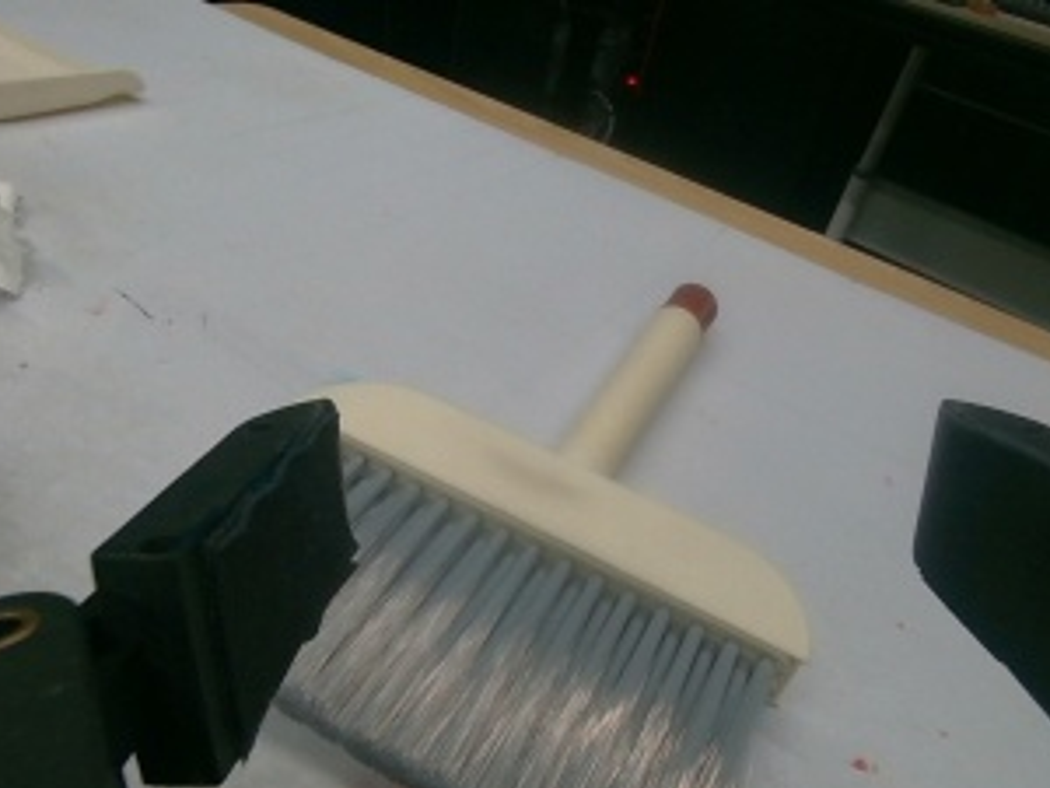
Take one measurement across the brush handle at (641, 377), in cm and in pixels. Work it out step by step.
Real span: about 2.1 cm
Opposite edges: (621, 363), (667, 395)
Span in pixels = sqrt((667 - 621)^2 + (395 - 363)^2) = 56 px
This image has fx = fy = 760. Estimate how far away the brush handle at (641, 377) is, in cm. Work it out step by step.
Depth = focal length * real span / span in pixels = 760 * 2.1 / 56 = 28.5 cm
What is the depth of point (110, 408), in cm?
23.8
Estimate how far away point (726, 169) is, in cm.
188.3
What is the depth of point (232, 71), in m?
0.48
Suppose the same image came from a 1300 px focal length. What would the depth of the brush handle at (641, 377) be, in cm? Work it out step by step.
Depth = focal length * real span / span in pixels = 1300 * 2.1 / 56 = 48.8 cm
